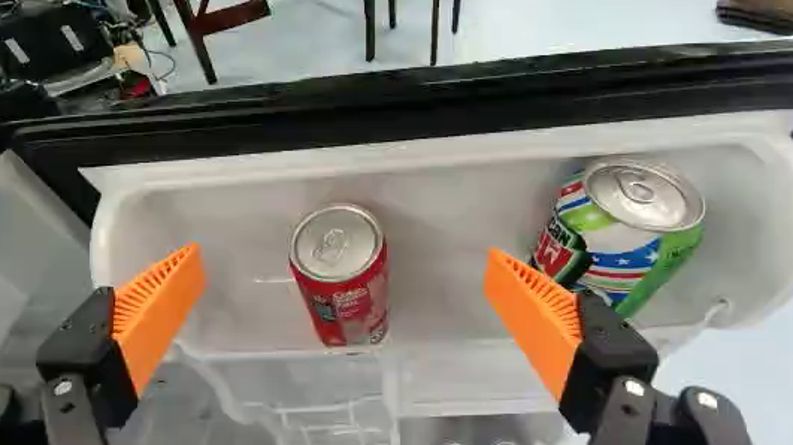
To fit around the red can located at column 344, row 278, the fingers should spread 2.1 inches.
Measured along its longest side, the red can located at column 344, row 278 is about 3.7 inches.
The green can located at column 617, row 230 has a depth from the camera of 6.8 inches.
